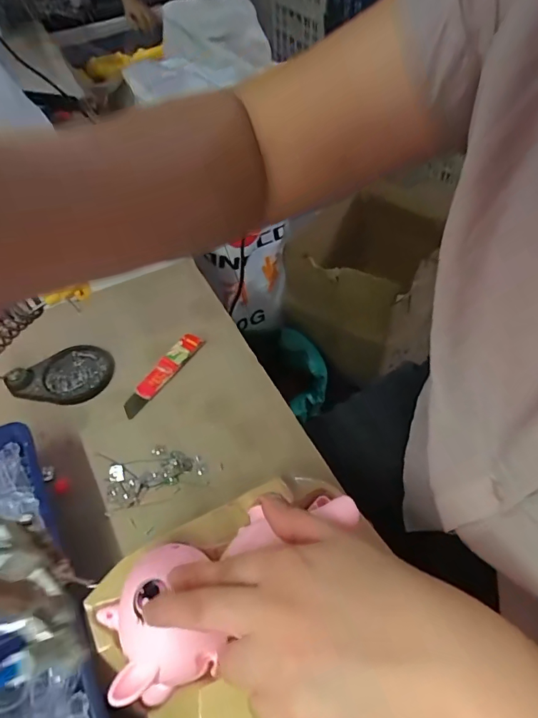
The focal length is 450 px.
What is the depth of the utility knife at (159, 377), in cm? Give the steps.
Edge pixels: (197, 336), (125, 412)
Actual size parallel to the image plane ≈ 10.3 cm
Size in the image = √((197 − 125)² + (412 − 336)²) = 105 px
Depth = focal length × actual size / size in the image = 450 × 10.3 / 105 = 44.1 cm
